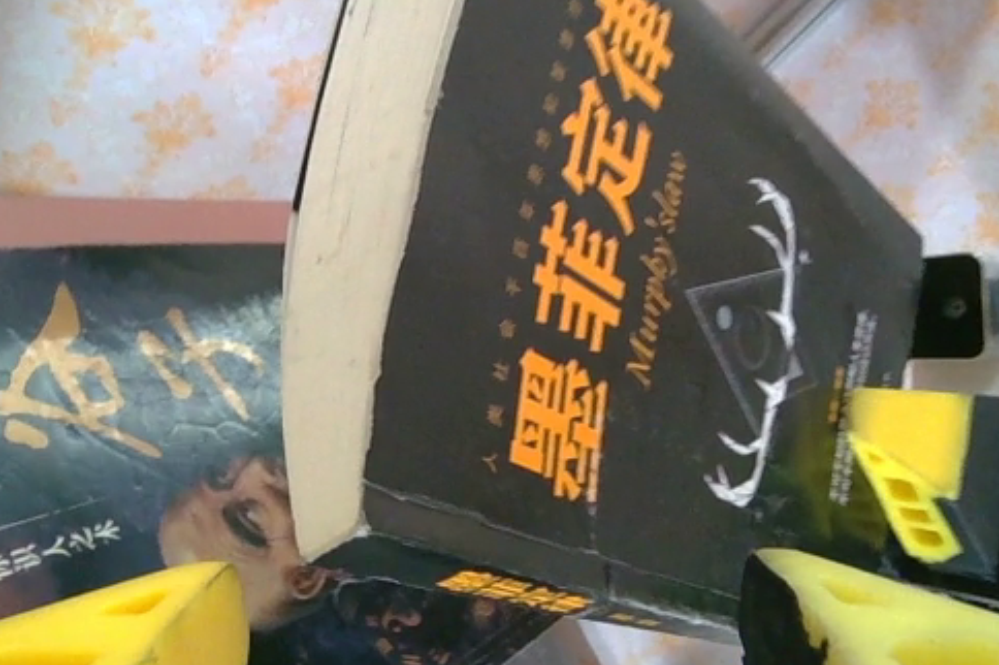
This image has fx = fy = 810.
Question: Ignoring left-right and up-down, how far ahead of the fingers along the approach axis is the book seen at (595, 286)? Report lengths in inches. Just the number.
Answer: 3.2

Question: Where is the book seen at (595, 286) left-right relative to the gripper fingers, and how far? Report lengths in inches.
Answer: right 0.8

